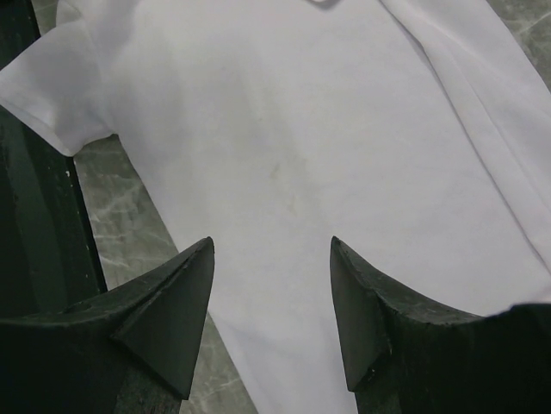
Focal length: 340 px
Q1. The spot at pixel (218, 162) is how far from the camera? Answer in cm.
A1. Around 32.3 centimetres.

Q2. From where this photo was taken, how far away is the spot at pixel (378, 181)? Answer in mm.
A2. Approximately 305 millimetres.

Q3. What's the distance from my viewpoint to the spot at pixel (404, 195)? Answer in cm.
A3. 30.1 centimetres or so.

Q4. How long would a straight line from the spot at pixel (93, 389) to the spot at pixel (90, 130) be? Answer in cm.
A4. Just about 32.6 centimetres.

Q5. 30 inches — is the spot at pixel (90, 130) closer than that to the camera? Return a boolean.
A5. True

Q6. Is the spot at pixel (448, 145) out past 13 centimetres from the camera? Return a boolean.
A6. True

